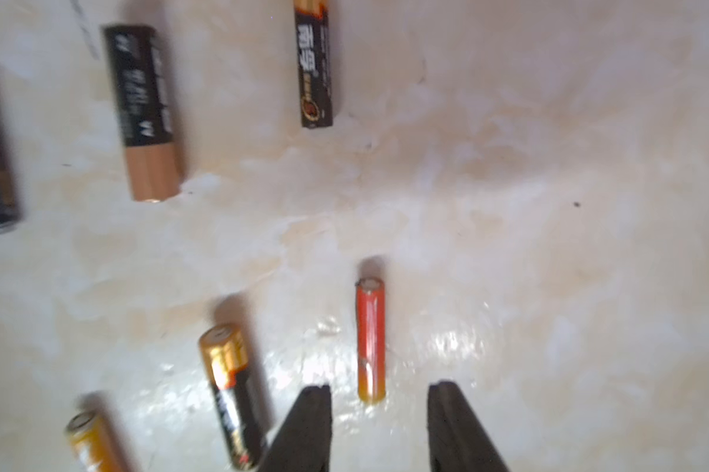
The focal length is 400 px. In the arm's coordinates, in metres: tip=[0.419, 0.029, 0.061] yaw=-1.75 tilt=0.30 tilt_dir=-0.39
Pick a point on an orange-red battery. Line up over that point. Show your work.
Orange-red battery: pixel (369, 288)
Where the gripper would land: (369, 325)
Offset right in the picture ≈ 0.000 m
Offset up in the picture ≈ 0.012 m
Picture right, in the arm's axes = (cos(yaw), sin(yaw)) = (cos(-1.75), sin(-1.75)) = (-0.178, -0.984)
Picture up, in the arm's axes = (-sin(yaw), cos(yaw)) = (0.984, -0.178)
Move = offset right × picture right + offset up × picture up = 0.000 × (-0.178, -0.984) + 0.012 × (0.984, -0.178) = (0.012, -0.002) m
New position = tip + move = (0.419, 0.029) + (0.012, -0.002) = (0.431, 0.027) m
Length of the move = √(0.012² + (-0.002)²) = 0.012 m
Lined up before moving (within 0.02 m)? 0.012 < 0.02, so yes
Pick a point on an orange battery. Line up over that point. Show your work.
Orange battery: pixel (86, 430)
Where the gripper would land: (369, 325)
Offset right in the picture ≈ -0.103 m
Offset up in the picture ≈ -0.038 m
Picture right, in the arm's axes = (cos(yaw), sin(yaw)) = (cos(-1.75), sin(-1.75)) = (-0.178, -0.984)
Picture up, in the arm's axes = (-sin(yaw), cos(yaw)) = (0.984, -0.178)
Move = offset right × picture right + offset up × picture up = -0.103 × (-0.178, -0.984) + (-0.038) × (0.984, -0.178) = (-0.019, 0.108) m
New position = tip + move = (0.419, 0.029) + (-0.019, 0.108) = (0.400, 0.137) m
Length of the move = √((-0.019)² + 0.108²) = 0.110 m
Lined up before moving (within 0.02 m)? 0.110 ≥ 0.02, so no
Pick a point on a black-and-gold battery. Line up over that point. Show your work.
Black-and-gold battery: pixel (224, 342)
Where the gripper would land: (369, 325)
Offset right in the picture ≈ -0.050 m
Offset up in the picture ≈ -0.005 m
Picture right, in the arm's axes = (cos(yaw), sin(yaw)) = (cos(-1.75), sin(-1.75)) = (-0.178, -0.984)
Picture up, in the arm's axes = (-sin(yaw), cos(yaw)) = (0.984, -0.178)
Move = offset right × picture right + offset up × picture up = -0.050 × (-0.178, -0.984) + (-0.005) × (0.984, -0.178) = (0.004, 0.050) m
New position = tip + move = (0.419, 0.029) + (0.004, 0.050) = (0.423, 0.079) m
Length of the move = √(0.004² + 0.050²) = 0.050 m
Lined up before moving (within 0.02 m)? 0.050 ≥ 0.02, so no
